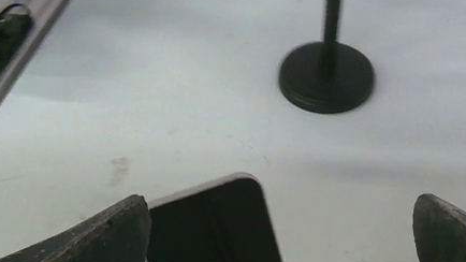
Q: I'm aiming for the black stand at <325, 69>: left or right from here?
A: right
Q: What distance separates the black stand at <325, 69> from the camera?
A: 52.4 cm
